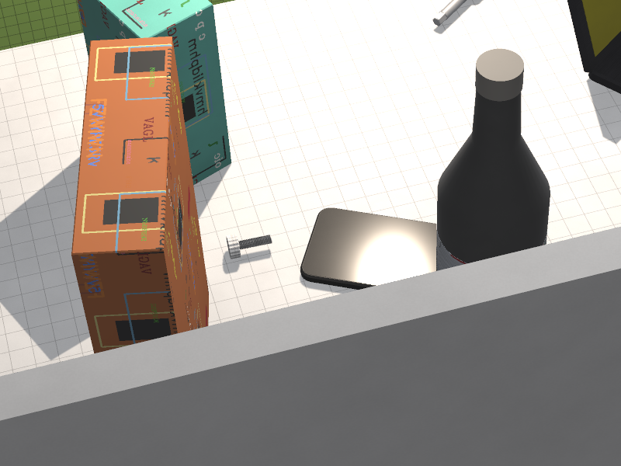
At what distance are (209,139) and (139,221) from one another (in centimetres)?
37.7

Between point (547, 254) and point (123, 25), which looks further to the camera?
point (123, 25)

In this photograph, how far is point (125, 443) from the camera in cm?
64.4

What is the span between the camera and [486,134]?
1.083m

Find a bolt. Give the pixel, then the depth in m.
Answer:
(245, 244), 1.353 m

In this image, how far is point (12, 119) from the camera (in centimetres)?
147.7

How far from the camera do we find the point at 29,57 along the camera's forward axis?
1531mm

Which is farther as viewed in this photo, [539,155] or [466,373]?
[539,155]

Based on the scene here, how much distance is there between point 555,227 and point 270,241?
23.0cm

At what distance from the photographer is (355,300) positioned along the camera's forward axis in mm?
643

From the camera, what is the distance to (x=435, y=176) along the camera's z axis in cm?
140.8

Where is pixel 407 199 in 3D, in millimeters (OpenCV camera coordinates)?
(80, -28, 1393)

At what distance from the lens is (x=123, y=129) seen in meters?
1.076

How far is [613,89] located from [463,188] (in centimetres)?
39.6

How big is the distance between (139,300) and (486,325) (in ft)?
1.399

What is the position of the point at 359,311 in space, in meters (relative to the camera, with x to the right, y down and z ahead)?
(0.019, 0.030, 0.640)

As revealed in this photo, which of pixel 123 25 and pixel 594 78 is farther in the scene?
pixel 594 78

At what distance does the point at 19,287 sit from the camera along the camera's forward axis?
4.425ft
